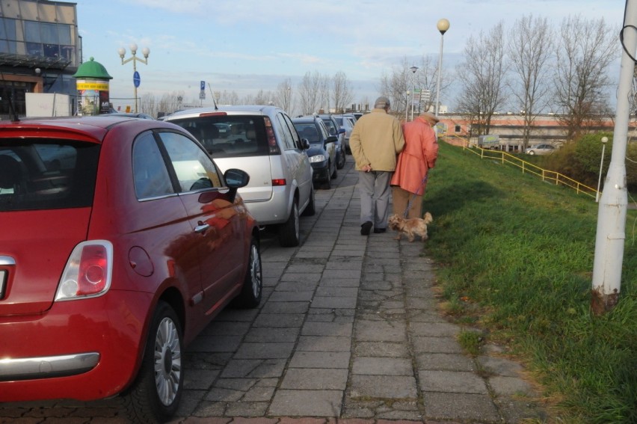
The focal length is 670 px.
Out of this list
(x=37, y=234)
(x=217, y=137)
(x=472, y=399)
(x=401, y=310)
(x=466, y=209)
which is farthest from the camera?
(x=466, y=209)

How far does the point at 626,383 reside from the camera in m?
3.67

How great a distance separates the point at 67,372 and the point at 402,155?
23.3ft

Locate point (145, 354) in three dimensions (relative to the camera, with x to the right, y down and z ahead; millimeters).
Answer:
(-903, 745, 3482)

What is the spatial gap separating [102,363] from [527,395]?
2.48 meters

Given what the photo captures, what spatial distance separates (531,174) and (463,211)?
42261 millimetres

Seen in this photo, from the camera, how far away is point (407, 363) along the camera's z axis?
4.64 meters

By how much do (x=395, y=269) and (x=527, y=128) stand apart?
227 feet

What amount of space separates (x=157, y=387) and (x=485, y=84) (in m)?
69.7

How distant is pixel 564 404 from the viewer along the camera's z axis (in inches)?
150

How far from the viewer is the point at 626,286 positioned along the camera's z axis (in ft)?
17.4

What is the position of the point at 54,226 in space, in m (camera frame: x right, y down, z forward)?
(-1.31, 0.07, 3.31)

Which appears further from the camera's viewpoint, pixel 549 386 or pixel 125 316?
pixel 549 386

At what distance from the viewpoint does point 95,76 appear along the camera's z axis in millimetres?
37031

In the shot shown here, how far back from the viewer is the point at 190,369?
466cm

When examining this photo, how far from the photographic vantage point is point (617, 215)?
15.5 ft

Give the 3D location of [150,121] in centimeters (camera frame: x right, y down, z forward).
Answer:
(-116, -63, 463)

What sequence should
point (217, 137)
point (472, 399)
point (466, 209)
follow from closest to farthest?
point (472, 399), point (217, 137), point (466, 209)

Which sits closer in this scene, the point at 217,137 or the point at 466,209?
the point at 217,137

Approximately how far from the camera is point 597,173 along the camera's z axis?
2133 inches

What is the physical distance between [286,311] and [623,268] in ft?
10.1

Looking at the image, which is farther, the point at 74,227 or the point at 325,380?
the point at 325,380

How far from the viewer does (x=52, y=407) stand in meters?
3.95
